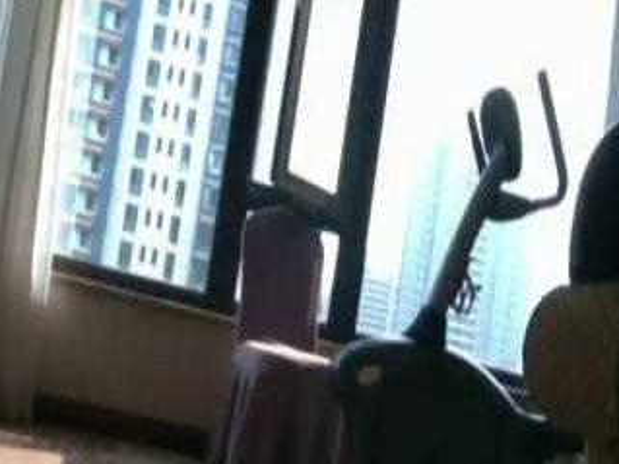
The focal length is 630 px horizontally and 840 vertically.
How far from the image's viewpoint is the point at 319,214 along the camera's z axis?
2.93m

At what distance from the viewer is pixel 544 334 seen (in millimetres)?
1111

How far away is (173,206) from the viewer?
2831mm

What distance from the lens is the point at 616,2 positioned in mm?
3205

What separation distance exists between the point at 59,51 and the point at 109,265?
2.291ft

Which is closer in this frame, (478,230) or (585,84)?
(478,230)

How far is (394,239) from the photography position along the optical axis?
303.0 centimetres

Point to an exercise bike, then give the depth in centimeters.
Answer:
[443,395], 203.8 centimeters

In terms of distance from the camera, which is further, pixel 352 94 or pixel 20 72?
pixel 352 94

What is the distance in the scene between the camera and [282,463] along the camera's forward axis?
2.17 m

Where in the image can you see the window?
(181, 63)

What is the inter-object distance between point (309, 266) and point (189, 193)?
611 mm

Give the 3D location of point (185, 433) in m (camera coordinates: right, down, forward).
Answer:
(-0.531, 0.642, 2.616)

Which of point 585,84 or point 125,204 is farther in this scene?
point 585,84

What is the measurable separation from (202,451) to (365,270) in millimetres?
982

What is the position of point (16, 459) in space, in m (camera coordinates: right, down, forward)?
(-0.939, 0.544, 1.940)

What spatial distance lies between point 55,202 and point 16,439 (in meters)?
0.75

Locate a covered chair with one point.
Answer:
(282,358)

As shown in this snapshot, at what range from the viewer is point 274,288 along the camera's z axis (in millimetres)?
2663

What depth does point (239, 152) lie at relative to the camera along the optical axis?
9.568 feet
